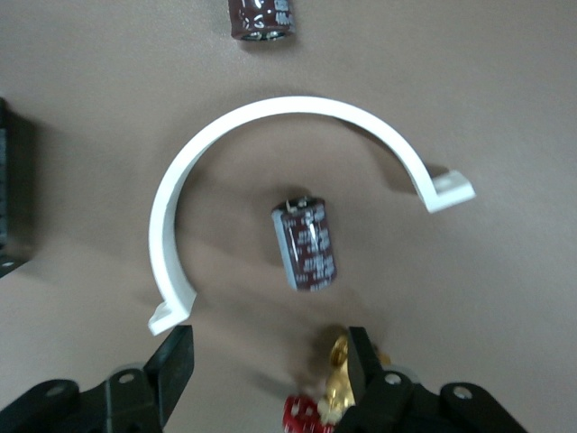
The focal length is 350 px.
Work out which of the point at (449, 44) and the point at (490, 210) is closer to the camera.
the point at (449, 44)
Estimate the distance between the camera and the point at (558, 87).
7.4 inches
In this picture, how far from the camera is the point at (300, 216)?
7.5 inches
